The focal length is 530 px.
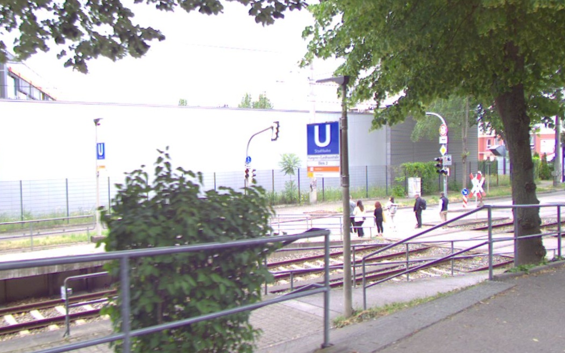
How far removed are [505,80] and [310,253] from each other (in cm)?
1157

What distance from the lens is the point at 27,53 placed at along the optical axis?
240 inches

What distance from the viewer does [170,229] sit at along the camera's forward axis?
353 cm

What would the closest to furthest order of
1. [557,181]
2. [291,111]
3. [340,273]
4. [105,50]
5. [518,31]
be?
[105,50] → [518,31] → [340,273] → [291,111] → [557,181]

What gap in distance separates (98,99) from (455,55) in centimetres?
2806

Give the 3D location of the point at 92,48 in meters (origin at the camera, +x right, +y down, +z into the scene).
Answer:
(-2.43, -1.58, 6.52)

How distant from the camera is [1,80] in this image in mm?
40149

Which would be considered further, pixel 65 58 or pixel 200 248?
pixel 200 248

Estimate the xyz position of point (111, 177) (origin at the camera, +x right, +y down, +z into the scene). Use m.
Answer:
(-10.95, 0.06, 32.82)

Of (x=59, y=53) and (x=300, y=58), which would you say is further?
(x=300, y=58)

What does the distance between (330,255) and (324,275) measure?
343 centimetres

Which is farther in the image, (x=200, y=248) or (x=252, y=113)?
(x=252, y=113)

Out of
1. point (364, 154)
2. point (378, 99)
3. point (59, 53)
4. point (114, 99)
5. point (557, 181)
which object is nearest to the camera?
point (59, 53)

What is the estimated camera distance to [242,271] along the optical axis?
56.9 ft

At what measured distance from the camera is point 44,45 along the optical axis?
6.65 m

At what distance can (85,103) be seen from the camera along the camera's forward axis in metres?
31.6

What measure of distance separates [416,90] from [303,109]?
35.3 metres

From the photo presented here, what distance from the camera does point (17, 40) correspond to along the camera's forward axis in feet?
19.5

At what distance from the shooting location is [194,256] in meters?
17.5

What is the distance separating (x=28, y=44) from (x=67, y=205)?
2703 centimetres

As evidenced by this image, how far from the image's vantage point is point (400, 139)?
2037 inches

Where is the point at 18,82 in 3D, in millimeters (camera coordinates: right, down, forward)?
(-23134, -8040, 43692)

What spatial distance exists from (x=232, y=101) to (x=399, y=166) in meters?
15.1
